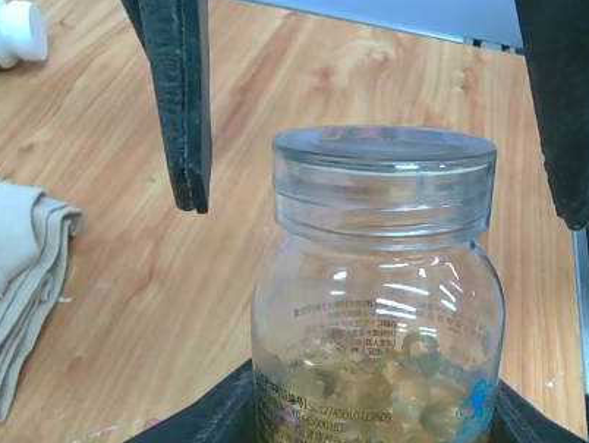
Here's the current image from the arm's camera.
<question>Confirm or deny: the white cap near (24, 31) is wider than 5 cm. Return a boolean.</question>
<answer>false</answer>
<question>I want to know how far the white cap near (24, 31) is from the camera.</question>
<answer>40.4 cm</answer>
